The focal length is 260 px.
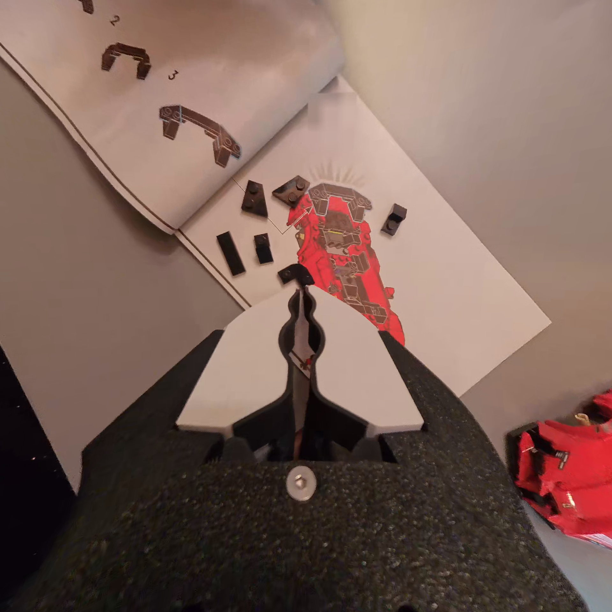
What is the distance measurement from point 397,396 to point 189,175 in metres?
0.133

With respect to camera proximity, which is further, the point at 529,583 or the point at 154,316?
the point at 154,316

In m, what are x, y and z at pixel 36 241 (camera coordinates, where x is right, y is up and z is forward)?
(-0.158, 0.038, 0.151)

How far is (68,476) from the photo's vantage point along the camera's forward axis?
16.2 cm

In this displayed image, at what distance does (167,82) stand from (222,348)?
134 millimetres

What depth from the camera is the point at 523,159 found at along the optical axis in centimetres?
14.3

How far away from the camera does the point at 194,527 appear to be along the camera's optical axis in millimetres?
44

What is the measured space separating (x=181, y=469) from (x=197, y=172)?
0.126 metres

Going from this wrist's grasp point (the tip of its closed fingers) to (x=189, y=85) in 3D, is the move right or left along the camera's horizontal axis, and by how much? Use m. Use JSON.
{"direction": "left", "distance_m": 0.054}

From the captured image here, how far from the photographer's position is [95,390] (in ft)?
0.516

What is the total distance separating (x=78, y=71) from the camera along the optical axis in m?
0.139

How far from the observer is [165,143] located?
0.122 metres

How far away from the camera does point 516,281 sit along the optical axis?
5.83 inches

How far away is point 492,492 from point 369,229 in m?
0.125

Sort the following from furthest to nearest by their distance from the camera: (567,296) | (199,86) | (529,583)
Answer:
(567,296), (199,86), (529,583)

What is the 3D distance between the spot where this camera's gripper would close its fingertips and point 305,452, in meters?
0.099

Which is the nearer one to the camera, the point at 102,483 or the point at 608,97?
the point at 102,483

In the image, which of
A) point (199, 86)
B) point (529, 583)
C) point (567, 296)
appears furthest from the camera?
point (567, 296)

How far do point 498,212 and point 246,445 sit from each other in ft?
0.565

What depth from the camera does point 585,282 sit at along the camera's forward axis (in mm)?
147

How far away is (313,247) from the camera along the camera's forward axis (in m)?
0.148

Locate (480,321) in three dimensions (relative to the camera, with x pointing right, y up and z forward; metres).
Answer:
(0.102, -0.009, 0.150)

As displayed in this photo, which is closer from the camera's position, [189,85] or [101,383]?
[189,85]

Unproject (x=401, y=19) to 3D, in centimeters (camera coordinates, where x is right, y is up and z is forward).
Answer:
(5.2, 15.5, 13.9)

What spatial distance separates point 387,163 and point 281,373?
0.431ft

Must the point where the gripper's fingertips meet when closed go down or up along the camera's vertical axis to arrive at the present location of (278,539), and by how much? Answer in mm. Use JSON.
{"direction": "down", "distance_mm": 48}

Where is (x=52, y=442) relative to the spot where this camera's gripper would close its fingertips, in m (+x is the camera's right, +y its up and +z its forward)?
(-0.156, -0.094, 0.016)
